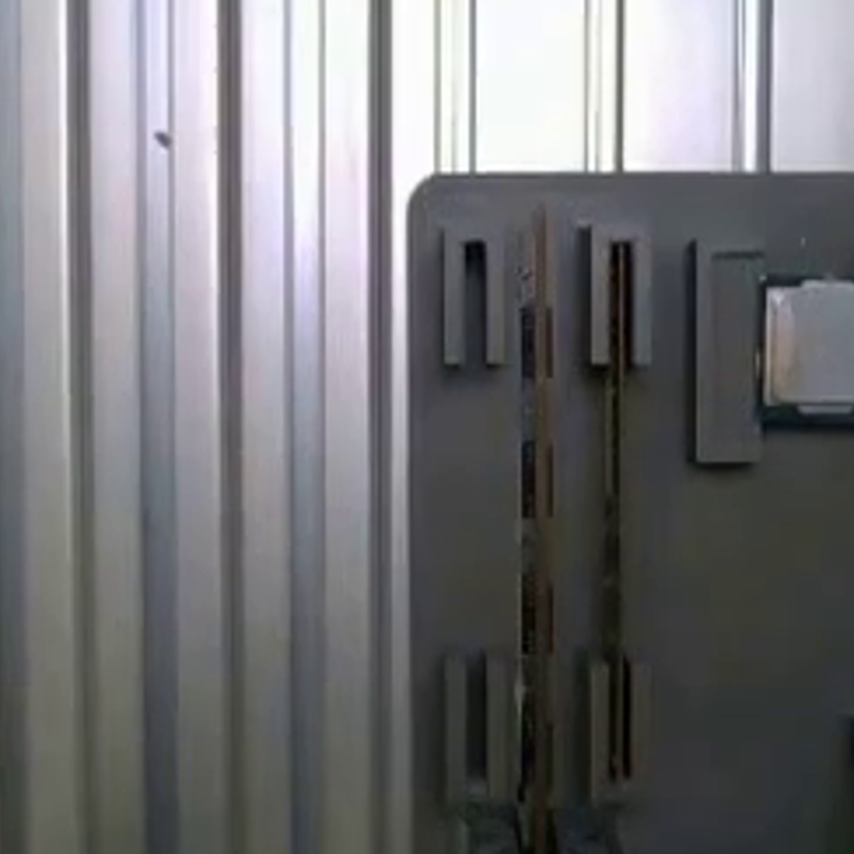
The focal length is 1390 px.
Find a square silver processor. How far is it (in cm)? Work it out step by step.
Position in the image: (831, 327)
Edge pixels: (829, 281), (829, 418)
Span in pixels = 418 - 281 = 137 px
True span ≈ 3.4 cm
Depth = focal length × true span / span in pixels = 1390 × 3.4 / 137 = 34.5 cm
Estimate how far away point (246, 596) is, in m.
0.368
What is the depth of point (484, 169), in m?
0.363
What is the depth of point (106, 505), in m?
0.367
